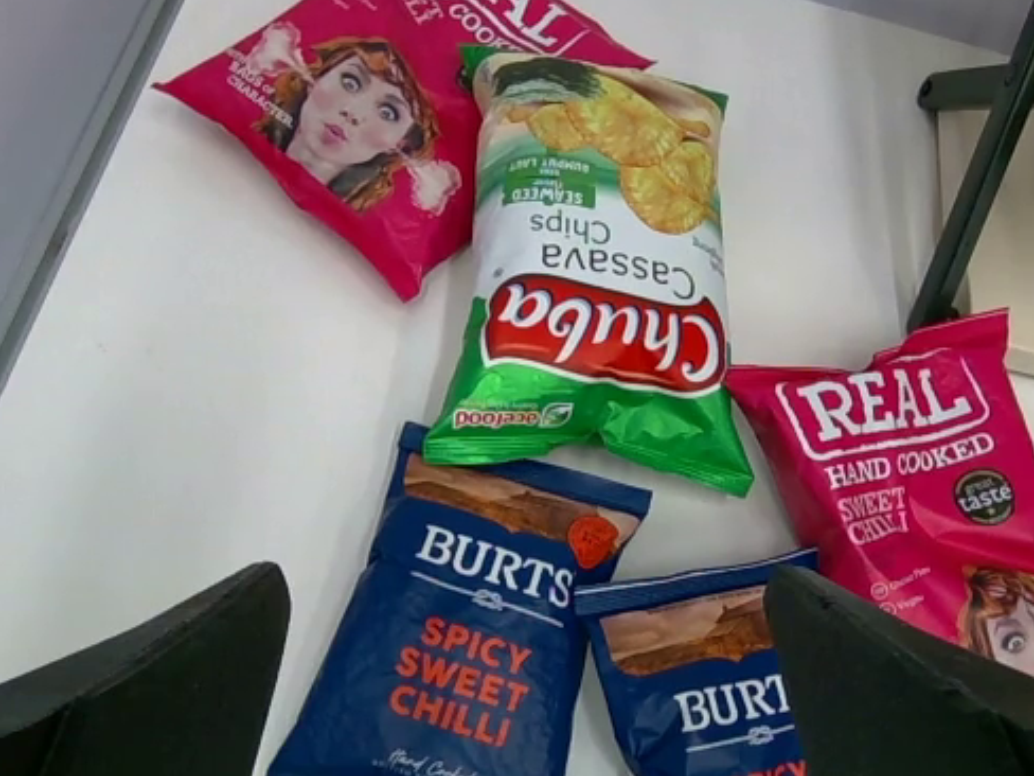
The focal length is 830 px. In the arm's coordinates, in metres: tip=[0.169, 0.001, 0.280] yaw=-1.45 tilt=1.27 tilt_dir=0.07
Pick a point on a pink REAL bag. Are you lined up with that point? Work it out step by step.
Pink REAL bag: at (905, 465)
Going straight down, the gripper lands at: (446, 732)
Gap right in the image ≈ 0.239 m
Gap up in the image ≈ 0.145 m
Image right, in the arm's axes = (cos(yaw), sin(yaw)) = (cos(-1.45), sin(-1.45)) = (0.121, -0.993)
Image up, in the arm's axes = (-sin(yaw), cos(yaw)) = (0.993, 0.121)
Move = gap right × image right + gap up × image up = 0.239 × (0.121, -0.993) + 0.145 × (0.993, 0.121) = (0.173, -0.220) m
New position = tip + move = (0.169, 0.001) + (0.173, -0.220) = (0.342, -0.219) m
Distance to move = √(0.173² + (-0.220)²) = 0.280 m
Lined up (within 0.02 m)? 0.280 ≥ 0.02, so no
